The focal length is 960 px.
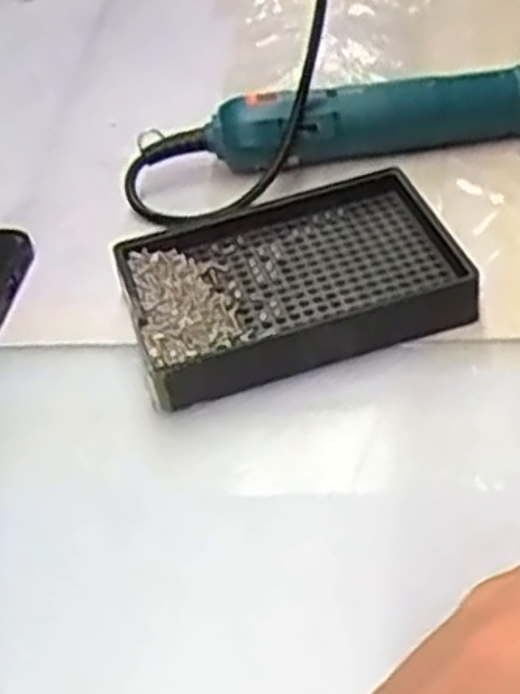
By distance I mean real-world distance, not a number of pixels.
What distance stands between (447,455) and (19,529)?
6.37 inches

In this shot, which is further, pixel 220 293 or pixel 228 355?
pixel 220 293

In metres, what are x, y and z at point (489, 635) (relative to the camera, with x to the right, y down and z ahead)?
(0.048, 0.061, 0.197)

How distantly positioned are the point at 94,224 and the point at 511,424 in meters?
0.244

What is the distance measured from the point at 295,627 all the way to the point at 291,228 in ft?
0.652

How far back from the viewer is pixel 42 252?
1.563 ft

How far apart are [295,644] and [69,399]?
150 millimetres

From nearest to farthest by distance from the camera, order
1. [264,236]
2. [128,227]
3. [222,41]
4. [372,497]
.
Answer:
[372,497]
[264,236]
[128,227]
[222,41]

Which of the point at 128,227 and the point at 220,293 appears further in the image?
the point at 128,227

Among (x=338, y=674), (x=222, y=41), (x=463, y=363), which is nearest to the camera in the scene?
(x=338, y=674)

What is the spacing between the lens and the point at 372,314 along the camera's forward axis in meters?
0.390

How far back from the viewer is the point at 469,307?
403 millimetres

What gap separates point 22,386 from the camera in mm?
411

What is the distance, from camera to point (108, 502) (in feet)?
1.191

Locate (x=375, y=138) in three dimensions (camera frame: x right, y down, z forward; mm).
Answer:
(59, -105, 502)

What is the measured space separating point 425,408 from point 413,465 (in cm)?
2.8

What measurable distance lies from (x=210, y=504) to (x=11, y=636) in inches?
3.33

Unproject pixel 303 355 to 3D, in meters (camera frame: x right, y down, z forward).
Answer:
(0.018, 0.004, 0.391)

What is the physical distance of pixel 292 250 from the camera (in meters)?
0.441

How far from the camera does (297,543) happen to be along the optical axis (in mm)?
339

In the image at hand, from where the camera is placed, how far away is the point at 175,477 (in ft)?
1.209

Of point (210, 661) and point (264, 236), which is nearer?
point (210, 661)

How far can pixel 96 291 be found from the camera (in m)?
0.452
